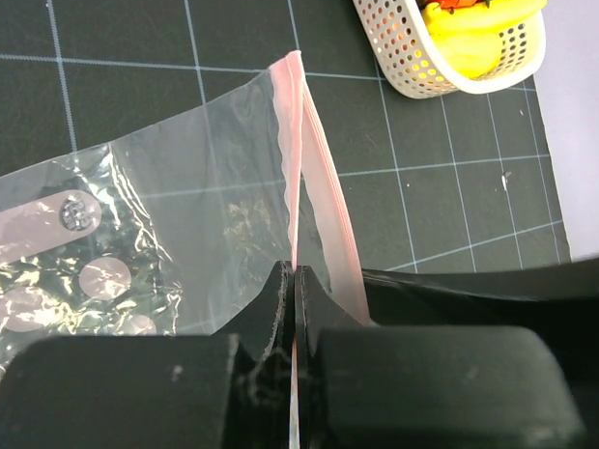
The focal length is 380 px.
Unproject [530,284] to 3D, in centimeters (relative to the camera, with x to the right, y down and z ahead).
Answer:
(7.8, 2.0, 12.5)

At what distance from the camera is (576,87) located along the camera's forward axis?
0.606 meters

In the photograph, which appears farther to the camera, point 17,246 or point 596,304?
point 17,246

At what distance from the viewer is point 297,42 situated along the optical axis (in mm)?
387

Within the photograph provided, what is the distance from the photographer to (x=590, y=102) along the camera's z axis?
59.3cm

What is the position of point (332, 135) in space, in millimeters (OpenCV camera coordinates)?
(35, -92, 395)

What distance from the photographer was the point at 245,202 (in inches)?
13.35

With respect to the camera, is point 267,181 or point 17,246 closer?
point 17,246

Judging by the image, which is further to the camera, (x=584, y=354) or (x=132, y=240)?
(x=132, y=240)

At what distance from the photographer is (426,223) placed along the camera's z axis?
1.471 feet

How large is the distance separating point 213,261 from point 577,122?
0.633m

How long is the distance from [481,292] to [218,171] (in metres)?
0.249

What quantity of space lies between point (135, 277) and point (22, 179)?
10.0 centimetres

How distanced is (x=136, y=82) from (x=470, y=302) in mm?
293

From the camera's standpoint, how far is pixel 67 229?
0.872ft

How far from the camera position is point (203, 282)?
309 mm

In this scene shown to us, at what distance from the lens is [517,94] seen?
58.3 cm

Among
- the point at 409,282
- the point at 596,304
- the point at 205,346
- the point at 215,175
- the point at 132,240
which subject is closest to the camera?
the point at 205,346

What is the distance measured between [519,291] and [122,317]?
10.16 inches

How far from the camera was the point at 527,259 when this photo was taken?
54.4cm

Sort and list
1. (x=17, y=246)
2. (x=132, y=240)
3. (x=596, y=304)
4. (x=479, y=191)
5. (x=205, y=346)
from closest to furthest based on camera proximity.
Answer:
(x=205, y=346) → (x=596, y=304) → (x=17, y=246) → (x=132, y=240) → (x=479, y=191)

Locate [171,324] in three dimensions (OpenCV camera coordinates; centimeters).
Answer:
(-9.9, 7.8, 29.4)
